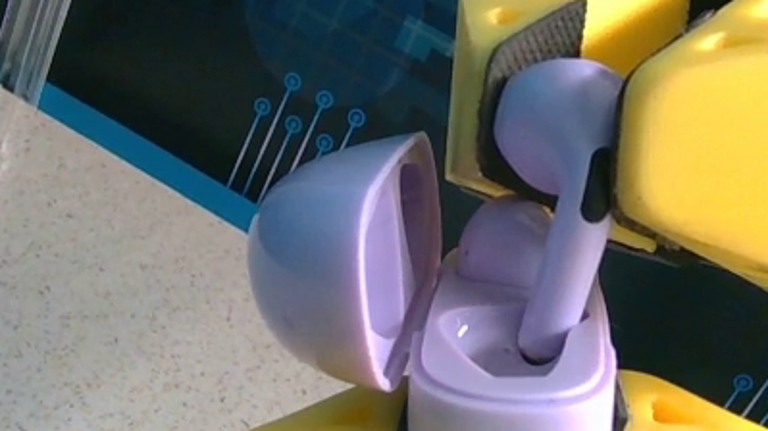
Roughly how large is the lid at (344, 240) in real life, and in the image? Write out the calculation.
Physical size ≈ 2.3 cm
Opposite edges: (344, 151), (344, 380)
Size in the image = 380 - 151 = 229 px
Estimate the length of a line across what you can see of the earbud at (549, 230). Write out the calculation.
Physical size ≈ 3.2 cm
Opposite edges: (540, 361), (561, 59)
Size in the image = sqrt((561 - 540)^2 + (361 - 59)^2) = 303 px
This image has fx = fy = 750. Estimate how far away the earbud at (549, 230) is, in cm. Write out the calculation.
Depth = focal length * physical size / size in the image = 750 * 3.2 / 303 = 7.9 cm
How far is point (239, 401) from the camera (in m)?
0.51
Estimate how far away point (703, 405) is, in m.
0.08
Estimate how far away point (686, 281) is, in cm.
69.0
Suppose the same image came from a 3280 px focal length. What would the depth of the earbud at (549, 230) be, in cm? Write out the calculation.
Depth = focal length * physical size / size in the image = 3280 * 3.2 / 303 = 34.6 cm
